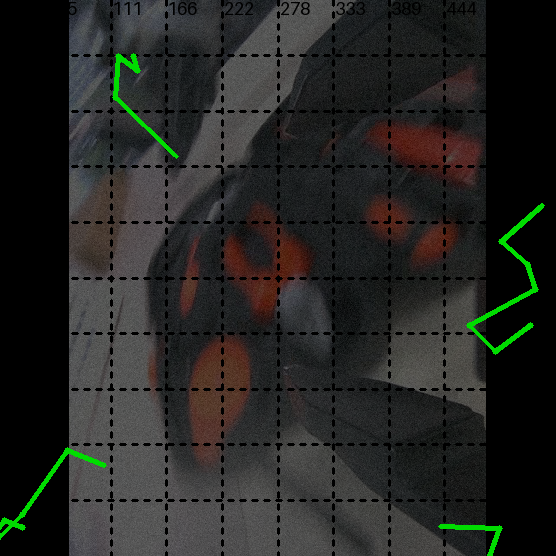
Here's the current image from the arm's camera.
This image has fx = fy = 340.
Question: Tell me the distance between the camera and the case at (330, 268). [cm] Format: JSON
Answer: {"value_cm": 18.2}

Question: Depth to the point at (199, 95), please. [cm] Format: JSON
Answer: {"value_cm": 33.2}

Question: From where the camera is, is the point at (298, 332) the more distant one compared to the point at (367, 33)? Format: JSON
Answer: {"value": true}

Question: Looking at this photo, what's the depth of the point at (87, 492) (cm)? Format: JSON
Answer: {"value_cm": 27.1}

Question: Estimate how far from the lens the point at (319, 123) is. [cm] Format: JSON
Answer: {"value_cm": 9.8}

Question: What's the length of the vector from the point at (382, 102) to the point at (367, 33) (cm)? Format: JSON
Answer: {"value_cm": 2.4}

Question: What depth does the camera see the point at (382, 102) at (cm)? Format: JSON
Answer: {"value_cm": 8.6}

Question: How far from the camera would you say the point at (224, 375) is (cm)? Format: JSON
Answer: {"value_cm": 18.8}

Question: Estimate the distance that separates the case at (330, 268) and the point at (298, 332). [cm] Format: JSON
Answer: {"value_cm": 3.7}

